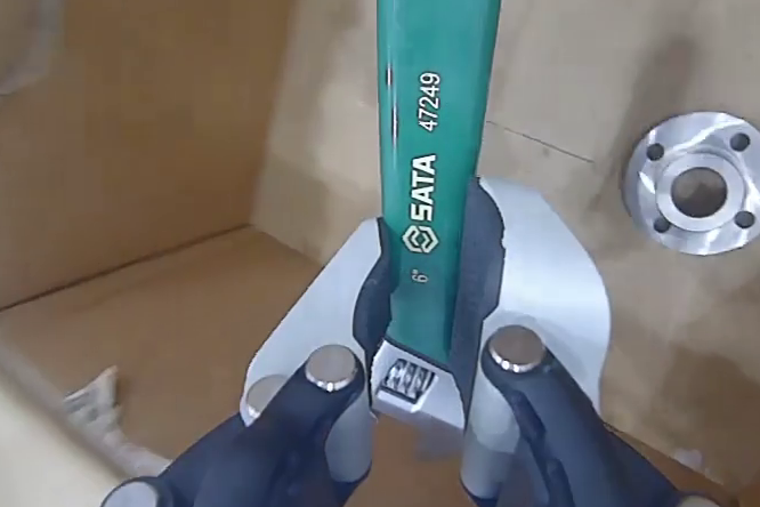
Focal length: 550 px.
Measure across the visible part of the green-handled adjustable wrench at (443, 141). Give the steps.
Actual size ≈ 2.1 cm
Edge pixels: (380, 137), (481, 144)
Size in pixels = √((481 - 380)² + (144 - 137)²) = 101 px
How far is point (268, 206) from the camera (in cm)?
32.0
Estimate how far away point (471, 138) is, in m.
0.113
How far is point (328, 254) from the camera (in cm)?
30.8
